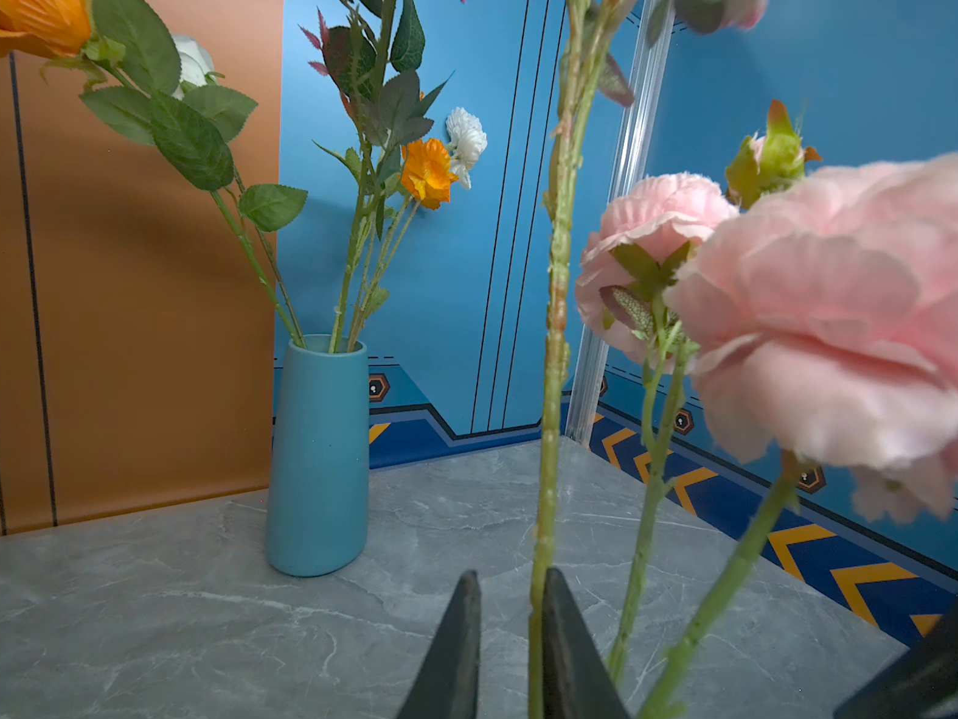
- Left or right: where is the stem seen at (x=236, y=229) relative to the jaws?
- left
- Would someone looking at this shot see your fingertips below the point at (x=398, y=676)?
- no
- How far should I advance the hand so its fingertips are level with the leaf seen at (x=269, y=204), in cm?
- 27.2 centimeters
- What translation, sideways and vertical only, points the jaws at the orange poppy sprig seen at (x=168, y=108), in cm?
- 22.4 centimeters to the left and 10.5 centimeters up
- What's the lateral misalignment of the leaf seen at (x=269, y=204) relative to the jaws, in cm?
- 18.2 centimeters to the left
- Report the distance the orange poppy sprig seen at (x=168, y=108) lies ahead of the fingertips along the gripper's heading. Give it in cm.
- 25.3 centimeters
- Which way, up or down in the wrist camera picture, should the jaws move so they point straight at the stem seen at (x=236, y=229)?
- up
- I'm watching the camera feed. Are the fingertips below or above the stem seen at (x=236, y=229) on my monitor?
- below
